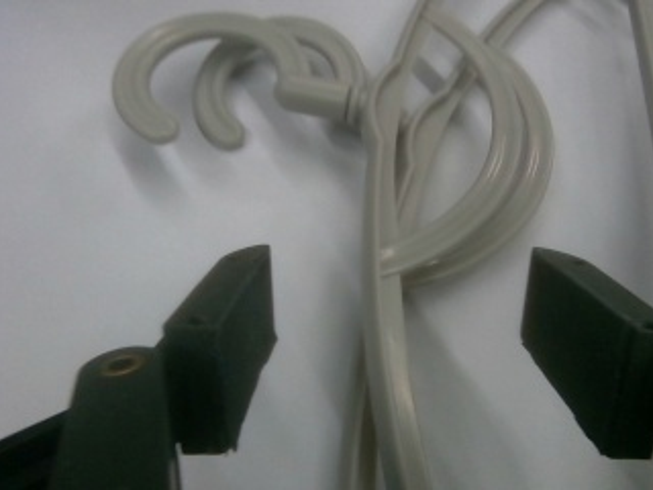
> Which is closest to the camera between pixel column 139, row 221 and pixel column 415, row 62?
pixel column 139, row 221
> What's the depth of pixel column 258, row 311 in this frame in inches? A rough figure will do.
around 3 inches
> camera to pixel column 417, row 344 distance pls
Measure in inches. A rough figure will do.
around 5 inches
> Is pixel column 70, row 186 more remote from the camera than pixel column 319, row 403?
yes
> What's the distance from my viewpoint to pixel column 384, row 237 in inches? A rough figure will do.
around 5 inches
